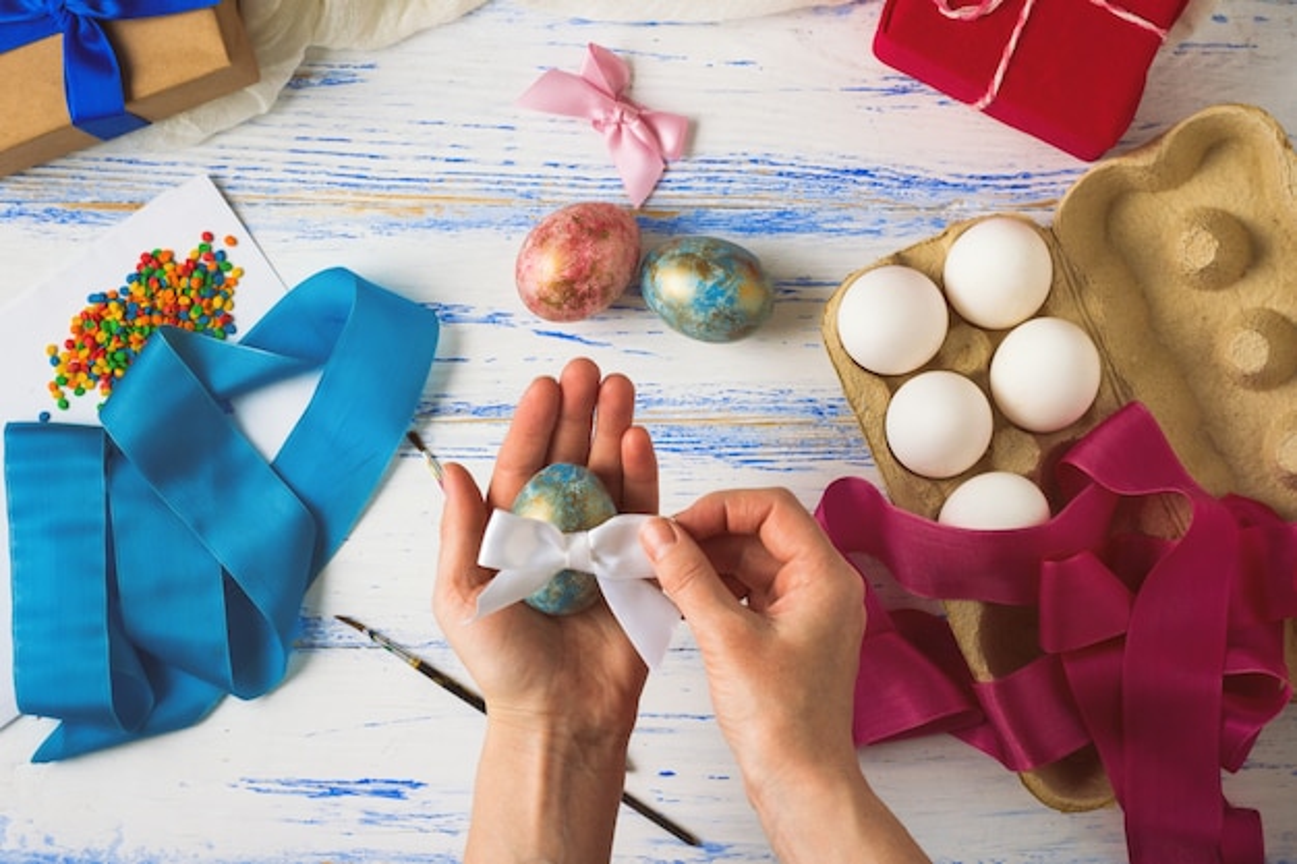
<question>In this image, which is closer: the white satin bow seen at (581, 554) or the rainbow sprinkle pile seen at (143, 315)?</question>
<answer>the white satin bow</answer>
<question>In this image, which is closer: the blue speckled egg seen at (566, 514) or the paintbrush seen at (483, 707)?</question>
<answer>the blue speckled egg</answer>
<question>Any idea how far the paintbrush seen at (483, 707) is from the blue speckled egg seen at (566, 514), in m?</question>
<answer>approx. 0.14 meters</answer>
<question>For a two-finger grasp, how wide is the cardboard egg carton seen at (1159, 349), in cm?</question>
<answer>approx. 18 centimeters</answer>
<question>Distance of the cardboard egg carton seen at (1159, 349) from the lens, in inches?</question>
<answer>approx. 29 inches</answer>
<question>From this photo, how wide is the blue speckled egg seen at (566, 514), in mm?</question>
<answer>approx. 38 millimeters</answer>
